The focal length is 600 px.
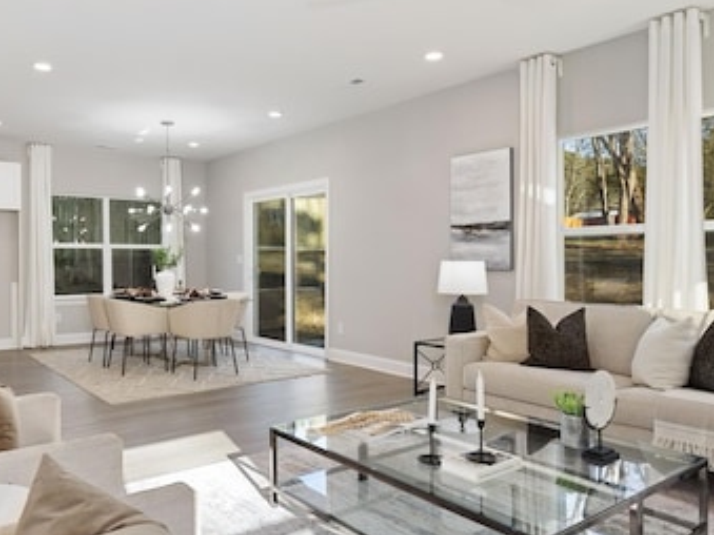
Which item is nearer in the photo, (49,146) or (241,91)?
(241,91)

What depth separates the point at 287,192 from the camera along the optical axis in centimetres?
783

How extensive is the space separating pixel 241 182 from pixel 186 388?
4.10 m

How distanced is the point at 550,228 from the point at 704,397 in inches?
76.5

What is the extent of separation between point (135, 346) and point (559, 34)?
5.94m

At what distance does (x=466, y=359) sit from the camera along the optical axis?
4.45 metres

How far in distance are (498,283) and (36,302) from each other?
5.81 metres

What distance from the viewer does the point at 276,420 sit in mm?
4480

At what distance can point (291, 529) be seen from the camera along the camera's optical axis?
2688mm

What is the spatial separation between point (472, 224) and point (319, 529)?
3497 millimetres

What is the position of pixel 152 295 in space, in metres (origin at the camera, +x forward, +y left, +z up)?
(6.65, 2.36, -0.32)

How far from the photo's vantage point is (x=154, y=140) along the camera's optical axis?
7633 mm

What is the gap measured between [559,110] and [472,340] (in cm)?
203

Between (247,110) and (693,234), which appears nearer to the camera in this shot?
(693,234)

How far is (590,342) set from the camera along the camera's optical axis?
4198 millimetres

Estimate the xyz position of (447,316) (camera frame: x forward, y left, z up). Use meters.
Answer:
(5.89, -0.82, -0.47)

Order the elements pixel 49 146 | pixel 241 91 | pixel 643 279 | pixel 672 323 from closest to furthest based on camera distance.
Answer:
pixel 672 323
pixel 643 279
pixel 241 91
pixel 49 146

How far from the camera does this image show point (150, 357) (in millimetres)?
6789

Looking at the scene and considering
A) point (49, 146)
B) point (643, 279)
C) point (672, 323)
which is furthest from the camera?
point (49, 146)

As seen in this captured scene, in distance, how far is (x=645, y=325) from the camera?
13.3 ft

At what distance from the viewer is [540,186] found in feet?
16.5

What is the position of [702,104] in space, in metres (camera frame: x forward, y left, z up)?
(4.30, -2.24, 1.08)

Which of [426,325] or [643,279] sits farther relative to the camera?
[426,325]
